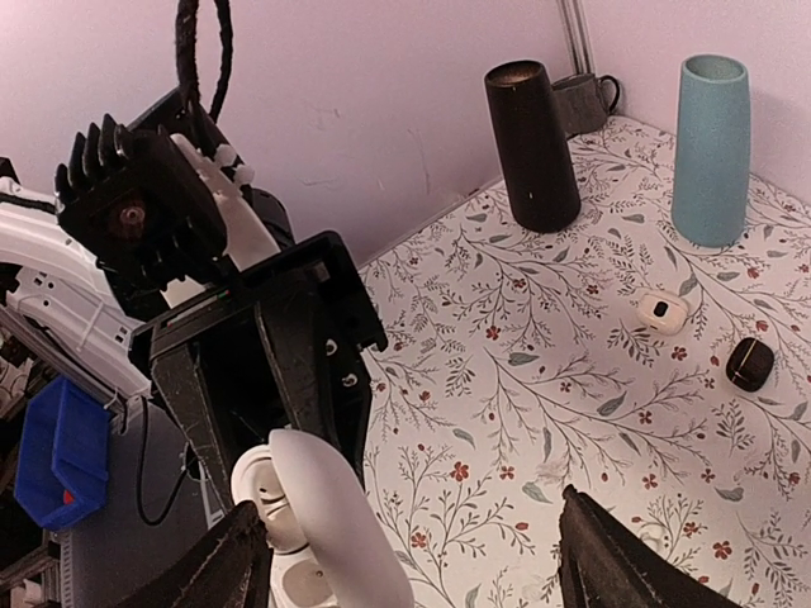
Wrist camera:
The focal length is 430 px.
### If a zoomed-in crop is centered on the teal vase and I want it on the dark cylinder at (530, 138) instead, which way do I slide the crop, left or right?
left

### If the camera panned left, would the dark cylinder at (530, 138)'s distance from the centre of the view grow?
yes

### If the teal vase were reflected across the gripper in the camera view, which side of the gripper would it end up on, left or right?
left

